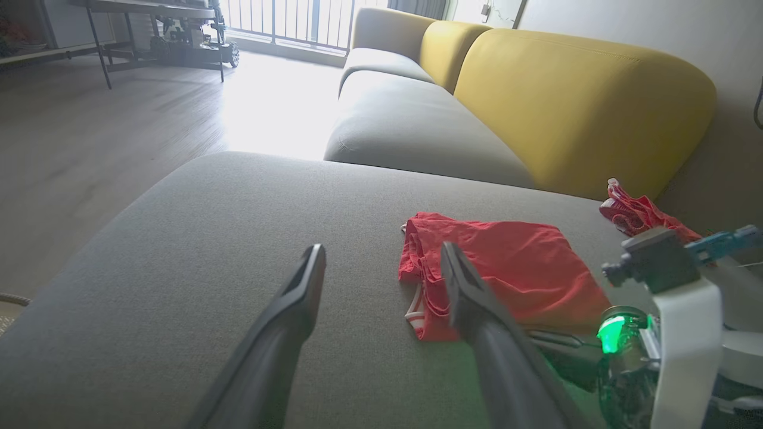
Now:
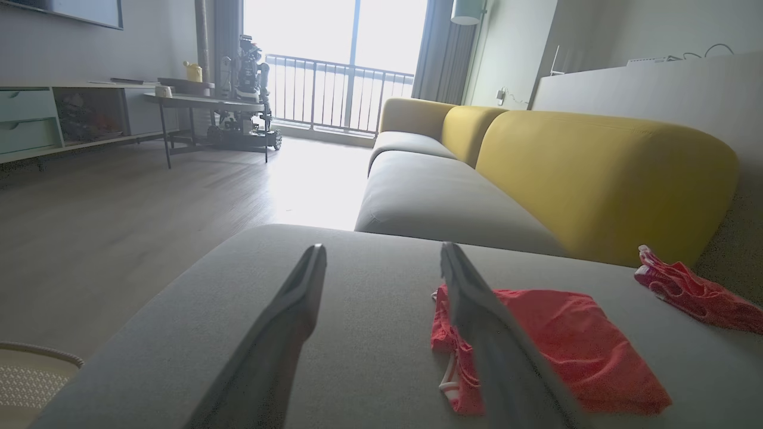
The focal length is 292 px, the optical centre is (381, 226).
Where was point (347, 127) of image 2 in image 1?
[314, 42]
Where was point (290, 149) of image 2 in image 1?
[249, 66]
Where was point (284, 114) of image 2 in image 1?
[240, 24]
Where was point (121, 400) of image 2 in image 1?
[65, 345]
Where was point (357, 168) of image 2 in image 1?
[325, 89]
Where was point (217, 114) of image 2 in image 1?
[159, 22]
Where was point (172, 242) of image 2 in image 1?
[122, 173]
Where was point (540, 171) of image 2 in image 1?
[520, 99]
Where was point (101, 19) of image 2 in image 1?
out of view
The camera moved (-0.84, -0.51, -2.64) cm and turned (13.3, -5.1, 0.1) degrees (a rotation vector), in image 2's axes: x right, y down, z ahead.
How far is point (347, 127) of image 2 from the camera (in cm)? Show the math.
In image 1: (314, 42)
Lens distortion: small
Without the rotation = (314, 42) rotated by (-13.3, 5.1, -0.1) degrees = (346, 128)
Shift in x = 346 − 347 = -1 px, too small to triangulate
Depth by eye ≈ 402.6 cm
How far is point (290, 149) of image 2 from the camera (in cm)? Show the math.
In image 1: (249, 66)
Lens distortion: small
Without the rotation = (249, 66) rotated by (-13.3, 5.1, -0.1) degrees = (289, 149)
Shift in x = 289 − 290 = -1 px, too small to triangulate
Depth by eye ≈ 308.0 cm
